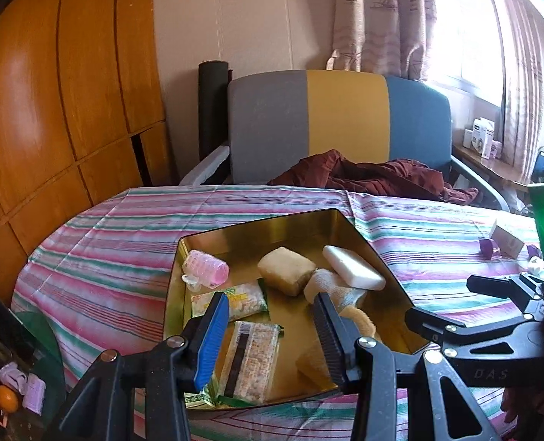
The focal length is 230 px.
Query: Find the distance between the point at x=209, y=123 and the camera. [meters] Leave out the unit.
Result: 1.10
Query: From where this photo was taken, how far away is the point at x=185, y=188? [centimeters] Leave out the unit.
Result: 65
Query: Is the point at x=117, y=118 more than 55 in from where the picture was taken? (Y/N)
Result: N.
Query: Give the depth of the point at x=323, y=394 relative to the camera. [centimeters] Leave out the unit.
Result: 15
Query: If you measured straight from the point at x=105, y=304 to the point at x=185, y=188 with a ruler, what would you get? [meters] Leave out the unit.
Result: 0.43
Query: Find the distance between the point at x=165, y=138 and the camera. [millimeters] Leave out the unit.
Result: 1281
